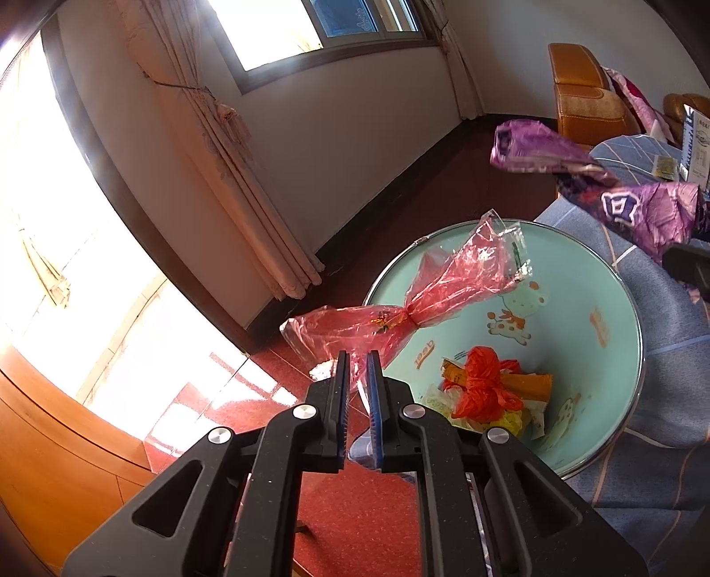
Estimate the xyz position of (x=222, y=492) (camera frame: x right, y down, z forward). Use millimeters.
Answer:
(-33, 49, 48)

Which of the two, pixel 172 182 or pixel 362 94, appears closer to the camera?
pixel 172 182

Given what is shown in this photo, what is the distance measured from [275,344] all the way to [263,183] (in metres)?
0.617

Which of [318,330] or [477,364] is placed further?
[477,364]

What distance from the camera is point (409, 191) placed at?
5.106ft

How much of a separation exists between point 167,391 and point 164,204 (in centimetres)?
101.6

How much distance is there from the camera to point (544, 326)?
257mm

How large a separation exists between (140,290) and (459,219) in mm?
2510

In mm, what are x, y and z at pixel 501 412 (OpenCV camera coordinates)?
(146, 120, 227)

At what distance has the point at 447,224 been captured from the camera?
122.2cm

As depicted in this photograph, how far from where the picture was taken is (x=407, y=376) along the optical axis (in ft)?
0.912

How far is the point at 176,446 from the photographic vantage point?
871mm

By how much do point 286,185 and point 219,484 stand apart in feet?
3.499

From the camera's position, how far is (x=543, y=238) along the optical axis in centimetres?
20.2

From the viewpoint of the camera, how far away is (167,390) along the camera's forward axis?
44.78 inches

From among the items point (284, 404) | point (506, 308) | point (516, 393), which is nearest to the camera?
point (516, 393)

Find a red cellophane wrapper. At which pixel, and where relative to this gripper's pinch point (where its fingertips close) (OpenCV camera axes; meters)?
[412, 306], offset (0.027, -0.028, -0.002)

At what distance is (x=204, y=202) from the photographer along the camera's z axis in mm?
735
